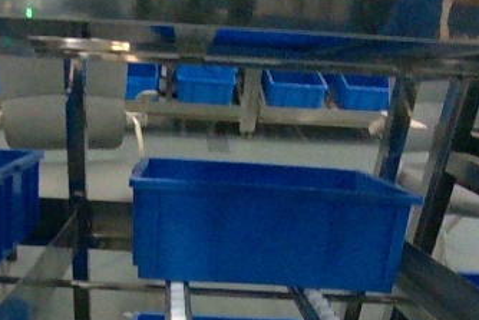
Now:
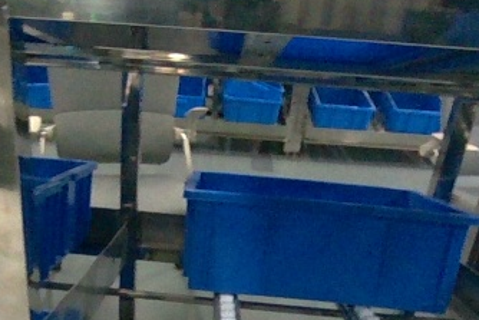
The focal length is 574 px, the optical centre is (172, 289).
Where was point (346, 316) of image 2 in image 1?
[296, 299]
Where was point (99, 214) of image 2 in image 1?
[47, 205]
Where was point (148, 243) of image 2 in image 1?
[100, 232]
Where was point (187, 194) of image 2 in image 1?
[132, 183]
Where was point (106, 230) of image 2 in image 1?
[56, 220]
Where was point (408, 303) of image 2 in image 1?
[355, 283]
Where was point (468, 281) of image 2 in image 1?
[413, 259]
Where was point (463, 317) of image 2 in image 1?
[410, 295]
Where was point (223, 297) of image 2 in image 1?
[173, 285]
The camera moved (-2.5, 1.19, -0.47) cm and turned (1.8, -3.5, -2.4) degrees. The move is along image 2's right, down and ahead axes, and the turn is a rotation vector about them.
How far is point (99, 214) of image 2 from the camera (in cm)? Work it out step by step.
Same point in image 1: (47, 205)
Lens distortion: small
Without the rotation = (47, 205) rotated by (-1.8, 3.5, 2.4) degrees = (87, 220)
Parallax in x = 87 - 99 = -12 px
Pixels from centre = 87 - 172 = -85 px
Depth = (focal length * move right - pixels from centre * move ahead) / parallax = (574 * (-2.5) - (-85) * (-0.47)) / (-12) = (-1435 - 39.95) / (-12) = -1474.95 / (-12) = 122.9 cm
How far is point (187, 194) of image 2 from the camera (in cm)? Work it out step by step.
Same point in image 1: (132, 183)
Lens distortion: small
Without the rotation = (132, 183) rotated by (-1.8, 3.5, 2.4) degrees = (171, 201)
Parallax in x = 171 - 187 = -16 px
Pixels from centre = 171 - 172 = -1 px
Depth = (focal length * move right - pixels from centre * move ahead) / parallax = (574 * (-2.5) - (-1) * (-0.47)) / (-16) = (-1435 - 0.47) / (-16) = -1435.47 / (-16) = 89.7 cm
